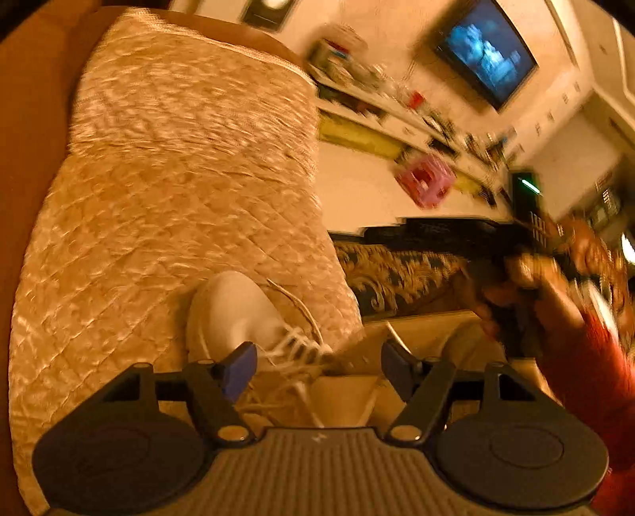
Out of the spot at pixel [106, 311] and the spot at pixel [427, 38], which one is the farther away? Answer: the spot at pixel [427, 38]
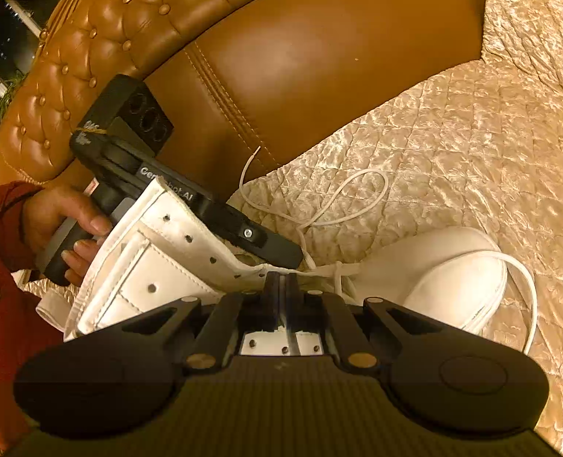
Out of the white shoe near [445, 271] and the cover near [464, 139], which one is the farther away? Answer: the cover
